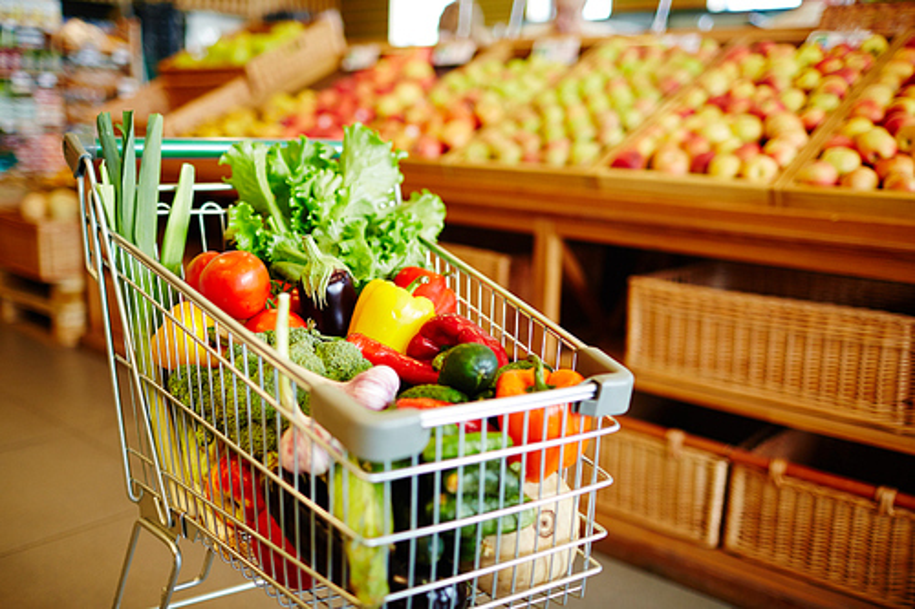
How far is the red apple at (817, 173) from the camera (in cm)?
183.8
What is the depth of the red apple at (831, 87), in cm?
224.8
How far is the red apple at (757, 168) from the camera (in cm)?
195.8
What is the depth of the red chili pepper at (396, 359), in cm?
105.8
